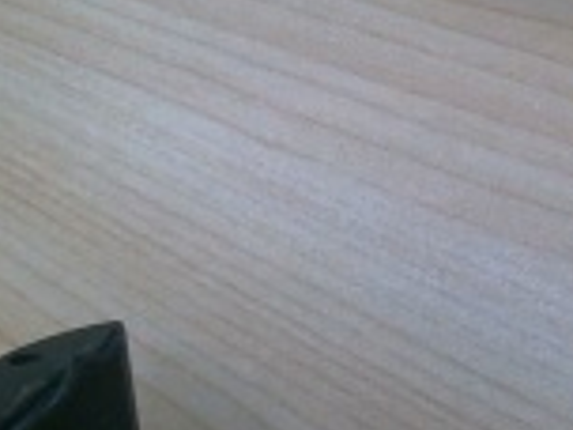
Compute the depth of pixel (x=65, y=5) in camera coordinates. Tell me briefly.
Pixel (x=65, y=5) is at a depth of 148 mm.
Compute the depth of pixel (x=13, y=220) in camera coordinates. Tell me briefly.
Pixel (x=13, y=220) is at a depth of 127 mm.
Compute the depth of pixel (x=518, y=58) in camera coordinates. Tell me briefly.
Pixel (x=518, y=58) is at a depth of 127 mm.
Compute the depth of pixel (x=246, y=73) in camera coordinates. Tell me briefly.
Pixel (x=246, y=73) is at a depth of 134 mm.
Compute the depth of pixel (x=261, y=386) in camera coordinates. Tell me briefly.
Pixel (x=261, y=386) is at a depth of 107 mm.
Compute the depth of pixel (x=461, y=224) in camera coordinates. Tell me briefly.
Pixel (x=461, y=224) is at a depth of 113 mm.
